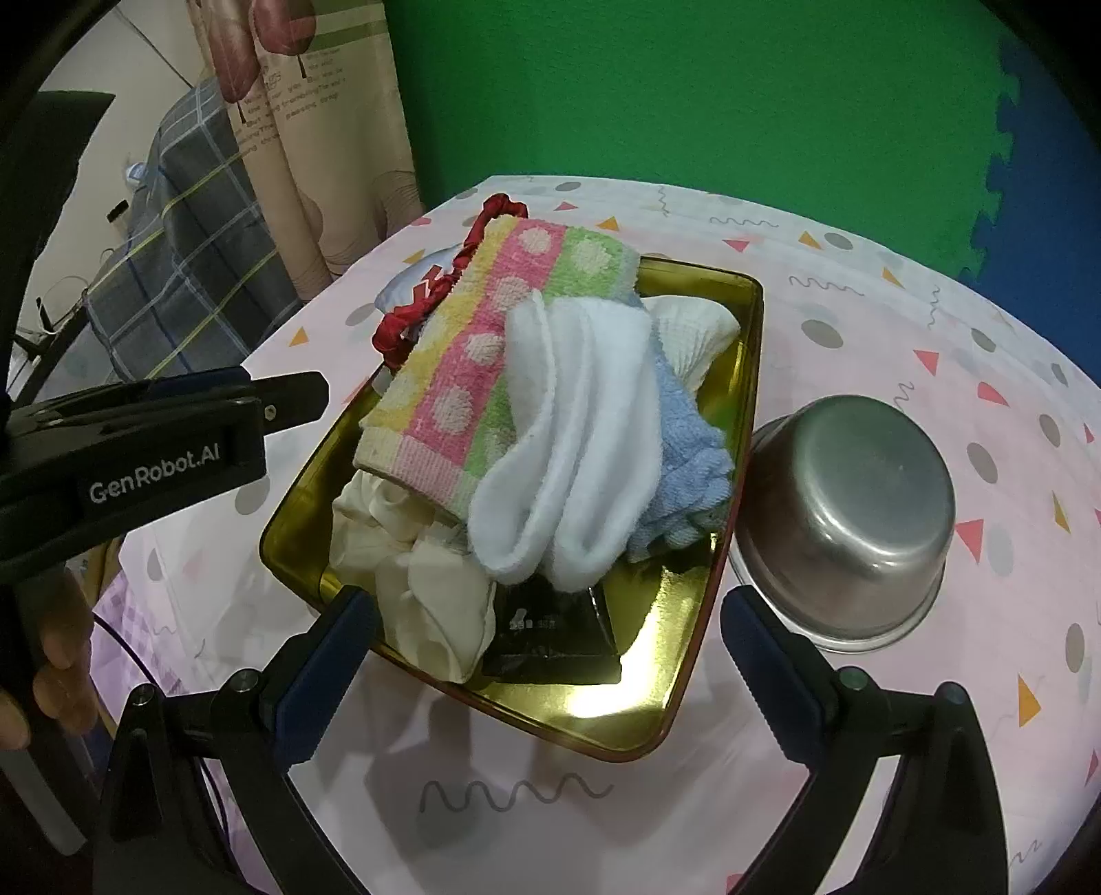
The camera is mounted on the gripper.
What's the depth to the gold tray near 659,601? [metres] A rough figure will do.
0.16 metres
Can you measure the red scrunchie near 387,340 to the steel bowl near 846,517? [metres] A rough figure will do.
0.21 metres
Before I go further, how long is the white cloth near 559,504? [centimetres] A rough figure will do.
8 centimetres
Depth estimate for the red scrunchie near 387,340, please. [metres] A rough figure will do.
0.19 metres
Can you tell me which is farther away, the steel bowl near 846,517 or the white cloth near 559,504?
The steel bowl
